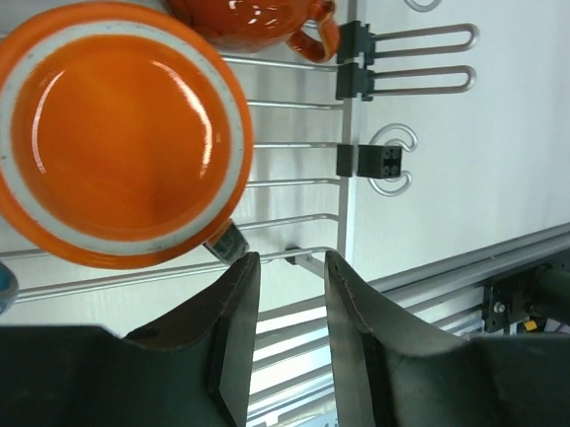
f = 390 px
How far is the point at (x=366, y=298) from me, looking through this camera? 3.8 in.
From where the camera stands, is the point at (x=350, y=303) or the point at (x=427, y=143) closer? The point at (x=350, y=303).
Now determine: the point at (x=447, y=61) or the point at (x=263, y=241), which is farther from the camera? The point at (x=447, y=61).
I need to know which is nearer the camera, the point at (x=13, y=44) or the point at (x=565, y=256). The point at (x=13, y=44).
